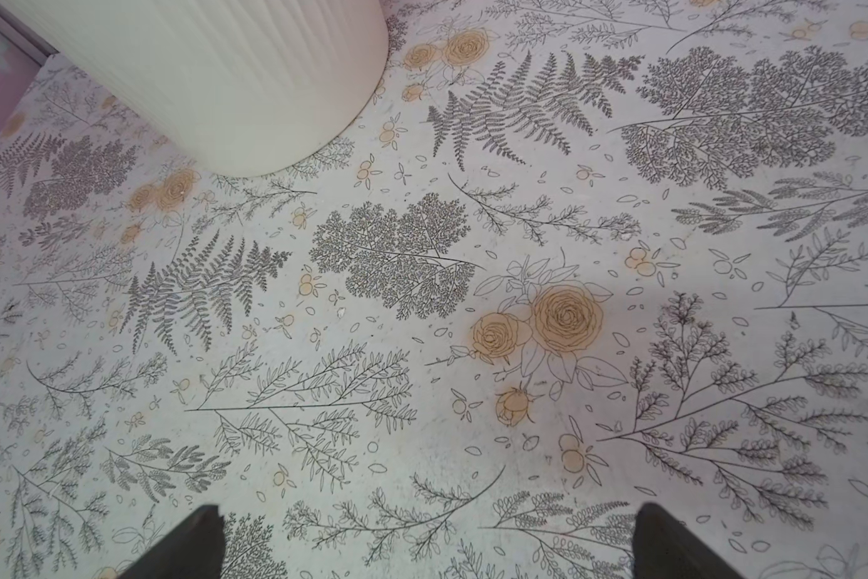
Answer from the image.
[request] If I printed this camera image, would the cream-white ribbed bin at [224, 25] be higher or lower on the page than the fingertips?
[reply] The cream-white ribbed bin at [224, 25] is higher in the camera image.
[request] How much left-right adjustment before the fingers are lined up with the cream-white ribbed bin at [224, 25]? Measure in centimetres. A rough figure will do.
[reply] Should be 12 cm left.
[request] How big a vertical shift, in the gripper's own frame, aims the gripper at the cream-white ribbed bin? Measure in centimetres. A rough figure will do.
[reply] Nudge it 11 cm up.
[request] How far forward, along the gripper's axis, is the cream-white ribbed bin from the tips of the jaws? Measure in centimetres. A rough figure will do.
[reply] Estimated 23 cm.
